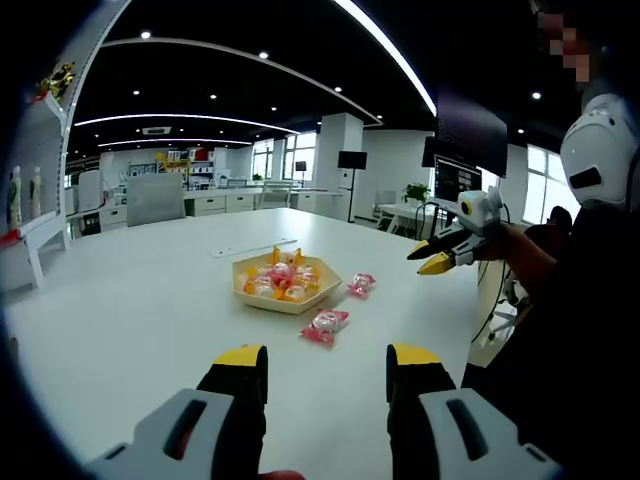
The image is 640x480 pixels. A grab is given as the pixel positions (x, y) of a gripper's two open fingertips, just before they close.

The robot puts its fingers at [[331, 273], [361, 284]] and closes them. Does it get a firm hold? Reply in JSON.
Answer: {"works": false, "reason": "finger_hits_object"}

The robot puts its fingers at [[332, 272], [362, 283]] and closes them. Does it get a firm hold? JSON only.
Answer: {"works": false, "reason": "finger_hits_object"}

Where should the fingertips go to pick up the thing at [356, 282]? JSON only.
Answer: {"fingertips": [[347, 283], [372, 291]]}

